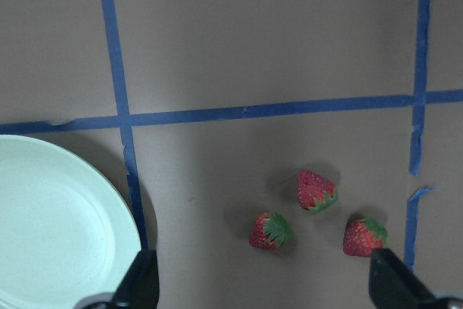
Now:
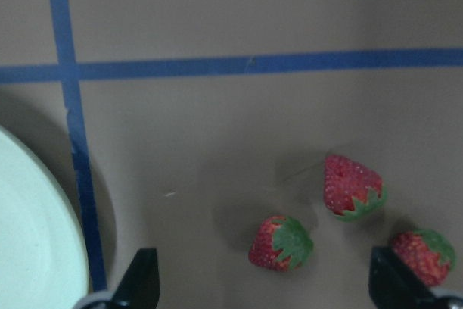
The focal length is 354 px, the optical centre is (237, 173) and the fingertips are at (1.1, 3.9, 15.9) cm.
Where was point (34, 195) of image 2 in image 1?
[101, 205]
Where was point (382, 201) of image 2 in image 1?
[333, 199]
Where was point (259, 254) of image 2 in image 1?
[255, 238]
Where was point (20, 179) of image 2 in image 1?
[92, 193]
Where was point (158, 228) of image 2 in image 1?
[186, 224]
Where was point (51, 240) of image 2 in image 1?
[113, 235]
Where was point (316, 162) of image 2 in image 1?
[292, 175]
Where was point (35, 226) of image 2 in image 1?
[102, 226]
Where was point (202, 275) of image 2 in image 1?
[217, 256]
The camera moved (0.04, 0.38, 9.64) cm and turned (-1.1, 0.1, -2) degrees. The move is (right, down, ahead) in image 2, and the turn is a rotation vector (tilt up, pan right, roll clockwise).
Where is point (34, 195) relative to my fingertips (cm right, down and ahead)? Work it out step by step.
Match in image 1: (101, 205)
Lens distortion: small
Corrected for the turn = (101, 205) rotated by (1.1, -0.1, 2) degrees = (100, 193)
Shift in x = 100 − 34 = 66 px
Pixels from centre = 100 − 237 = -137 px
Depth = (focal length × move right − pixels from centre × move ahead) / shift = (354 × 0.04 − (-137) × 9.64) / 66 = (14.16 − (-1320.68)) / 66 = 1334.84 / 66 = 20.2 cm
Right of the camera = (x − centre x) × depth / focal length = (34 − 237) × 20.2 / 354 = -11.6 cm
Down from the camera = (y − centre y) × depth / focal length = (195 − 173) × 20.2 / 354 = 1.3 cm
Offset = (right, down, depth) − fingertips = (-11.6, 1.3, 20.2) − (1.1, 3.9, 15.9) = (-12.7, -2.6, 4.3) cm
Between the fingers? no
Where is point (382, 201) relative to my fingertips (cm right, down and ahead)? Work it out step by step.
Match in image 1: (333, 199)
Lens distortion: small
Corrected for the turn = (333, 199) rotated by (1.1, -0.1, 2) degrees = (331, 195)
Shift in x = 331 − 382 = -51 px
Pixels from centre = 331 − 237 = 94 px
Depth = (focal length × move right − pixels from centre × move ahead) / shift = (354 × 0.04 − 94 × 9.64) / (-51) = (14.16 − 906.16) / (-51) = -892 / (-51) = 17.5 cm
Right of the camera = (x − centre x) × depth / focal length = (382 − 237) × 17.5 / 354 = 7.2 cm
Down from the camera = (y − centre y) × depth / focal length = (201 − 173) × 17.5 / 354 = 1.4 cm
Offset = (right, down, depth) − fingertips = (7.2, 1.4, 17.5) − (1.1, 3.9, 15.9) = (6.1, -2.5, 1.6) cm
Between the fingers? no
